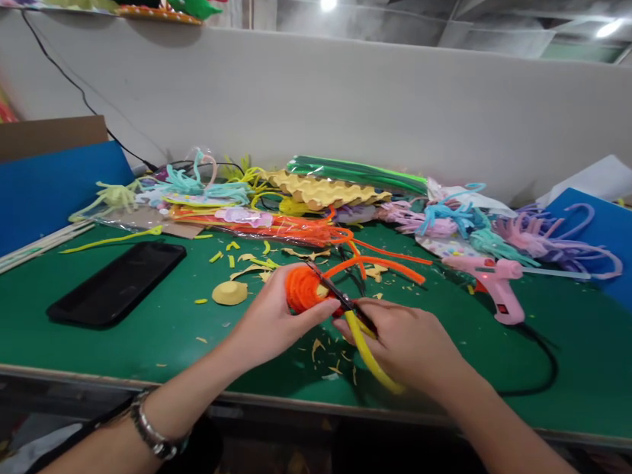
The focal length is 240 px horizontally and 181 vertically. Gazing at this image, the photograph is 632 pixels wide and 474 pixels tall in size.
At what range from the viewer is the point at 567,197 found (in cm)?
53.5

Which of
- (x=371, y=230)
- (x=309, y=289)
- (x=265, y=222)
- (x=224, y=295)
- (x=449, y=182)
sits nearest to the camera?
(x=309, y=289)

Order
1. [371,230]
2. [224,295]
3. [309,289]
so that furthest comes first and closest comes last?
1. [371,230]
2. [224,295]
3. [309,289]

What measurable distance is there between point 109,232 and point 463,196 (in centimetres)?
68.6

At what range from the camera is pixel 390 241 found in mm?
498

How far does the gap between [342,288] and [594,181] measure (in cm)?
55.0

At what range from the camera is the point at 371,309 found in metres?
0.241

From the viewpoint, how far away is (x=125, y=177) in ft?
1.613

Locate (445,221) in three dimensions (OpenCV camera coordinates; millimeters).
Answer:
(250, -40, 492)

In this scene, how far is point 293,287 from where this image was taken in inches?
8.78

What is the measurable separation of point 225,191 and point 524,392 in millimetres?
557

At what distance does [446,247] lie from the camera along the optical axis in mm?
490

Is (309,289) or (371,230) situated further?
(371,230)

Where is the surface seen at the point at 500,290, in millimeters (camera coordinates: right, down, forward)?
(242, 92, 346)

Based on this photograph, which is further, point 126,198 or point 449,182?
point 449,182

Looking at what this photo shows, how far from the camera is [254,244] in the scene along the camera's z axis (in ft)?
1.380

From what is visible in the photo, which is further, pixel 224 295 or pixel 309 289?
pixel 224 295

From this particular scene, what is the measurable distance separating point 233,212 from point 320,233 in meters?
0.175

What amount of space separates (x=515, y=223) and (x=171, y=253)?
62.6 centimetres

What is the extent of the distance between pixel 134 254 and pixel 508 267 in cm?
51.4

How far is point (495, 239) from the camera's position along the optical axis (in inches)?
18.42

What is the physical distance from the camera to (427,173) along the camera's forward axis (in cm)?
65.4

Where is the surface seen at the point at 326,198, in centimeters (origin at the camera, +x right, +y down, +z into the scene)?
(1.9, -9.8, 45.4)
